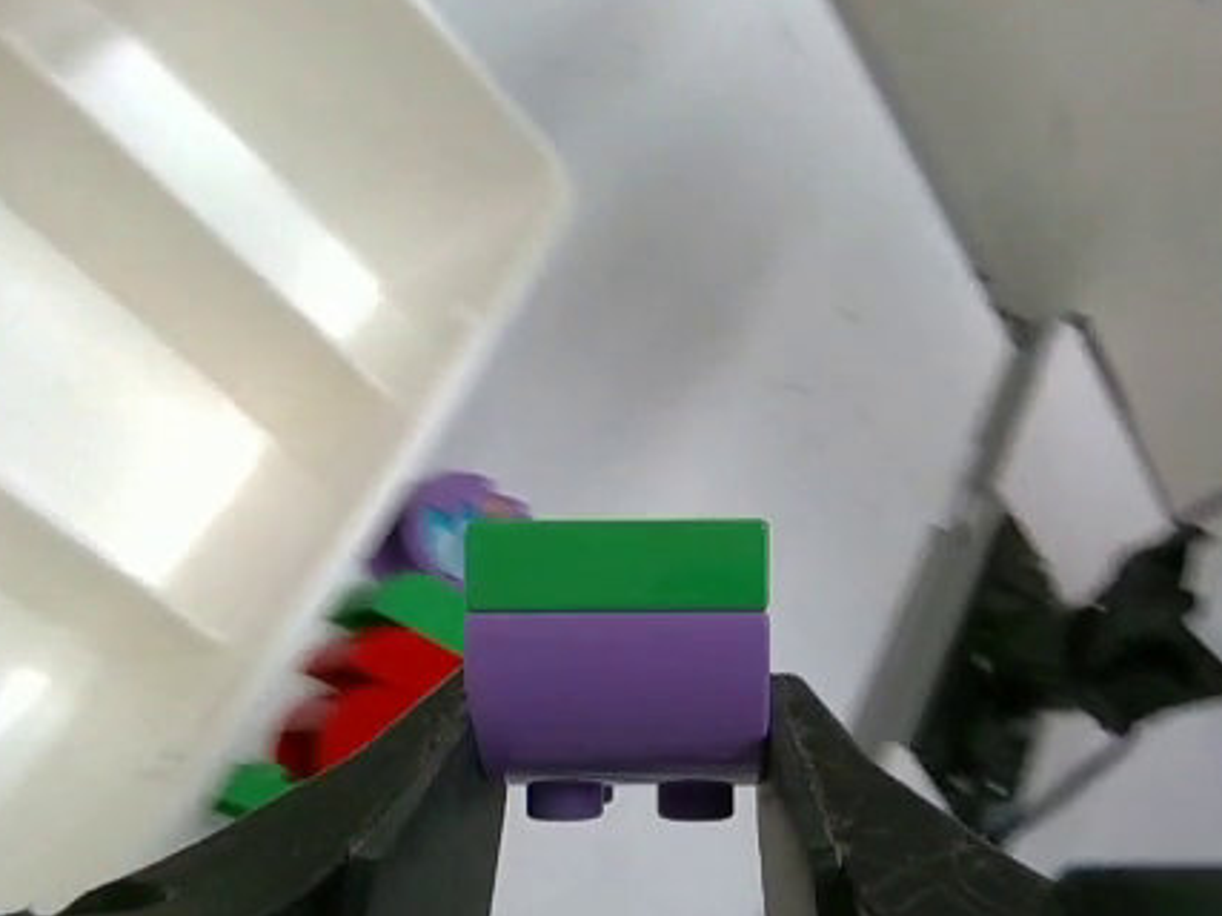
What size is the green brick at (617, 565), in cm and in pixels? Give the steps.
Real span ≈ 3.1 cm
Endpoints: (467, 565), (765, 565)
Span in pixels = 765 - 467 = 298 px
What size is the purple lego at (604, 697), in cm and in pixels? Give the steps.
Real span ≈ 3.1 cm
Endpoints: (470, 697), (768, 697)
Span in pixels = 768 - 470 = 298 px
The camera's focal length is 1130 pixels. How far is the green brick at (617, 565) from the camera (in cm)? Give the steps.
Distance = focal length × real span / span in pixels = 1130 × 3.1 / 298 = 11.8 cm
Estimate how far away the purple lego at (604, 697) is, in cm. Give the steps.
Distance = focal length × real span / span in pixels = 1130 × 3.1 / 298 = 11.8 cm
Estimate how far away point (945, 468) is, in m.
0.674
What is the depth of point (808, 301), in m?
0.591
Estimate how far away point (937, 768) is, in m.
0.599
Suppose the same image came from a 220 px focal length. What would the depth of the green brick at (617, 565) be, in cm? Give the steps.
Distance = focal length × real span / span in pixels = 220 × 3.1 / 298 = 2.3 cm
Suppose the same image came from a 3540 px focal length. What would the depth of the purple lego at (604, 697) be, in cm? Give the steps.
Distance = focal length × real span / span in pixels = 3540 × 3.1 / 298 = 36.8 cm
